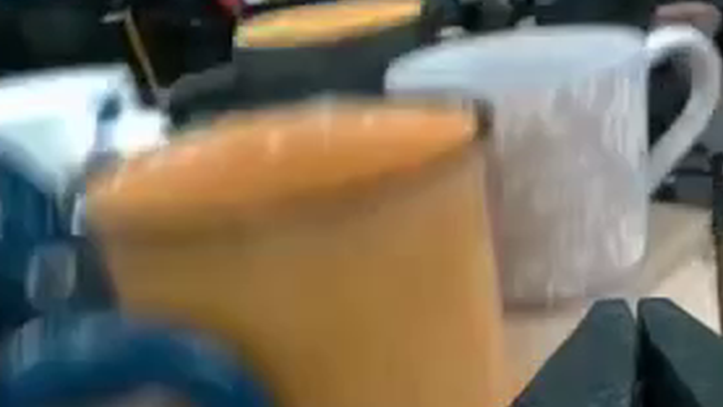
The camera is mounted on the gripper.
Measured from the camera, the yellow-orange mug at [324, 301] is 20 centimetres away.
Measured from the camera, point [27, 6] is 485 centimetres away.
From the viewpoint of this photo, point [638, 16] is 46 centimetres away.
